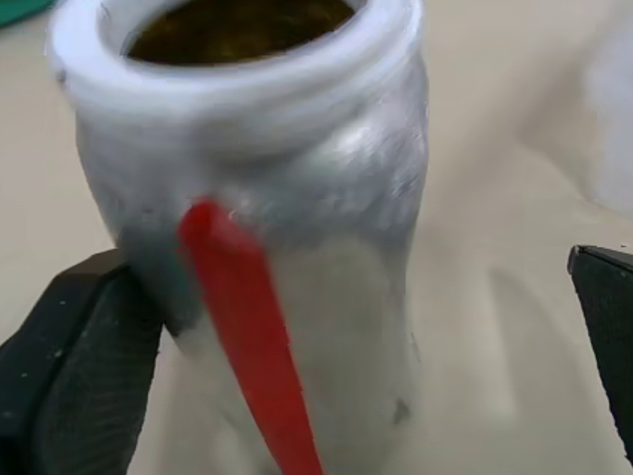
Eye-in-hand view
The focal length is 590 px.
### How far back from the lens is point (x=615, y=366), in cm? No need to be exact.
9 centimetres

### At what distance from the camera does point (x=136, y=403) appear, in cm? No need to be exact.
8 centimetres

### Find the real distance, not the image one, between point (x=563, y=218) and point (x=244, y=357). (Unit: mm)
127 millimetres

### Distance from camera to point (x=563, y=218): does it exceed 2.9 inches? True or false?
true

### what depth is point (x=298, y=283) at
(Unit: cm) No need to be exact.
7 centimetres

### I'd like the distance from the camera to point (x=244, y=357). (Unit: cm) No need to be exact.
8 centimetres

